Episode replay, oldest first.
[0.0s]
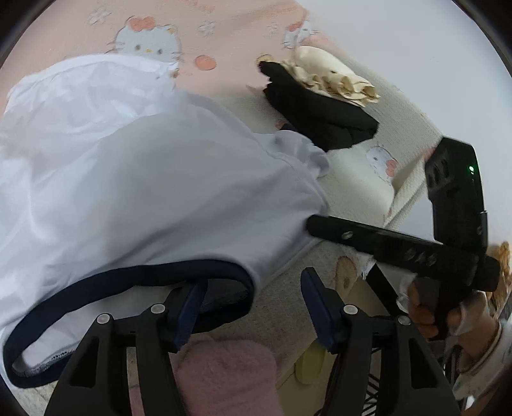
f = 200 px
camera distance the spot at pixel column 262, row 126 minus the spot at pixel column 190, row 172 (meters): 0.15
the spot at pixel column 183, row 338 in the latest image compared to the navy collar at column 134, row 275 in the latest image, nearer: spot at pixel column 183, row 338 in the latest image
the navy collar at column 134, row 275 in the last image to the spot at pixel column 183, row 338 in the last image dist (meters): 0.05
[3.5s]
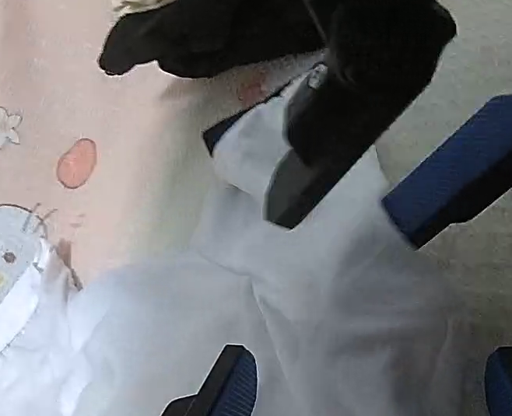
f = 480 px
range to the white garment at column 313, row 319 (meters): 0.16
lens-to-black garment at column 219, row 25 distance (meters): 0.31
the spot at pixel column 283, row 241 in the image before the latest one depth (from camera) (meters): 0.15
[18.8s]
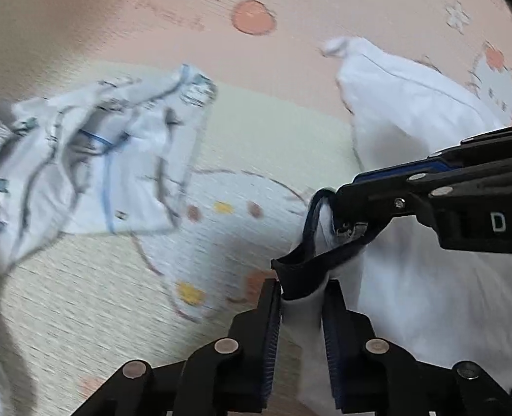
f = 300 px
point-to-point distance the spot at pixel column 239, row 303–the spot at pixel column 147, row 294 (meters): 0.05
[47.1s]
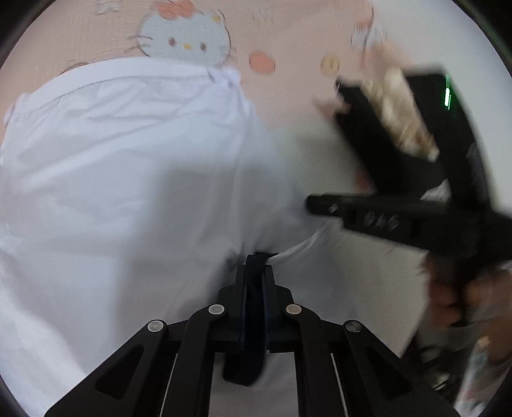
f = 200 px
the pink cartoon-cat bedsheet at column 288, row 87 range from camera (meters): 0.33
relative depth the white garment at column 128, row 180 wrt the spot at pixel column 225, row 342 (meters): 0.08
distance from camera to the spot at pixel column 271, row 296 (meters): 0.09
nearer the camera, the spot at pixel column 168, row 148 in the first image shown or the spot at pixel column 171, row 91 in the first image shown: spot at pixel column 168, row 148 in the first image shown
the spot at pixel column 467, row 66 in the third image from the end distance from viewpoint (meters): 0.18
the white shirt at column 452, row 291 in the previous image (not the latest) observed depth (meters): 0.16
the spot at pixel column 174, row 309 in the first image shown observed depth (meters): 0.07
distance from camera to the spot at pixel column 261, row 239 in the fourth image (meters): 0.16
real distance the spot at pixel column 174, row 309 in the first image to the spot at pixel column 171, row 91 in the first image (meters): 0.28
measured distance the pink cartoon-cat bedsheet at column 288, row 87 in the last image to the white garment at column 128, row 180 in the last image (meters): 0.35
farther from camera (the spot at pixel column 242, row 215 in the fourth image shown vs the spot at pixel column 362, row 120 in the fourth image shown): spot at pixel column 362, row 120 in the fourth image shown
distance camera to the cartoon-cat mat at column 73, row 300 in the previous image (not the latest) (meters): 0.13
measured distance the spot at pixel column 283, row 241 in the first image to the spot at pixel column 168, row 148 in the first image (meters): 0.12
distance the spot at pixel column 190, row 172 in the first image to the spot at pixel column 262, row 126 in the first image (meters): 0.20
